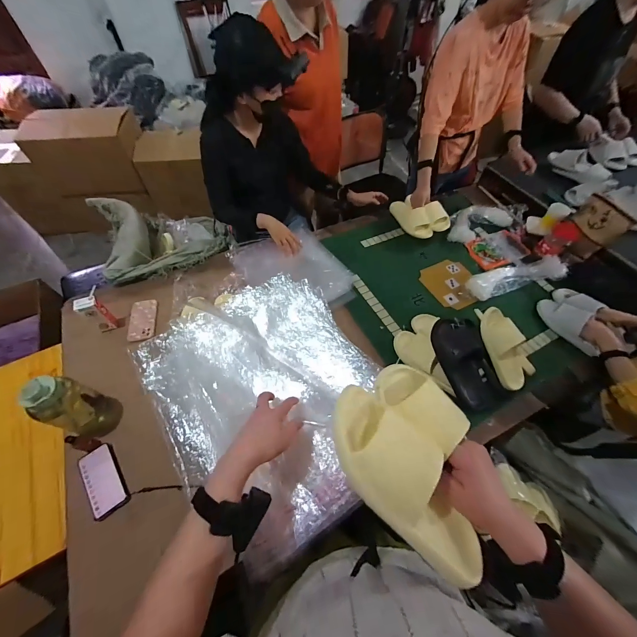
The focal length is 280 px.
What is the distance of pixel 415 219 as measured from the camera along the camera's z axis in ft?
4.19

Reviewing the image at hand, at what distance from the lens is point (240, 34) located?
2.620ft

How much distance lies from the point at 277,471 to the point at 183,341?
332 millimetres

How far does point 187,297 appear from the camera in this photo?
100.6 centimetres

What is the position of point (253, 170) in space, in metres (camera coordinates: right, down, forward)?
(-0.271, -0.620, 1.176)

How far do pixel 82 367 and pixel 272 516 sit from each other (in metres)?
0.85

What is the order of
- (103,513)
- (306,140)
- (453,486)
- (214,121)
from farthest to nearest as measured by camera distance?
(306,140) > (214,121) > (103,513) > (453,486)

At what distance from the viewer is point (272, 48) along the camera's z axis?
2.707 feet

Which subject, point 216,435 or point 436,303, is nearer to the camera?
point 216,435

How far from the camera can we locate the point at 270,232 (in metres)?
1.16

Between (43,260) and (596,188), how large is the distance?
11.415 feet

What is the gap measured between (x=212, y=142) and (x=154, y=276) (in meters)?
0.56

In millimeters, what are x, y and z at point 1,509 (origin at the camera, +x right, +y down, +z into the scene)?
(-776, 468, 686)

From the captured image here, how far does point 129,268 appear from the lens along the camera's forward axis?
1093 millimetres

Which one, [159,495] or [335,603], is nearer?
[335,603]

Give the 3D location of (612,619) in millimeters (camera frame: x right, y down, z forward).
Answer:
(321, 328, 305)

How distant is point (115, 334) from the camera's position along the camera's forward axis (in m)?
0.99

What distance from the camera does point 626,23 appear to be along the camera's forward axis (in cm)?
136.5

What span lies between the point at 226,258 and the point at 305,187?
1.897ft

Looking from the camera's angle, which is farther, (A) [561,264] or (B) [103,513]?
(A) [561,264]

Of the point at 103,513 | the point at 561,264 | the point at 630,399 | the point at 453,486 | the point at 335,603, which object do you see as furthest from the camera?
the point at 561,264

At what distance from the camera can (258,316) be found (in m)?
0.65

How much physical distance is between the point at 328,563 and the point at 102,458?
626mm
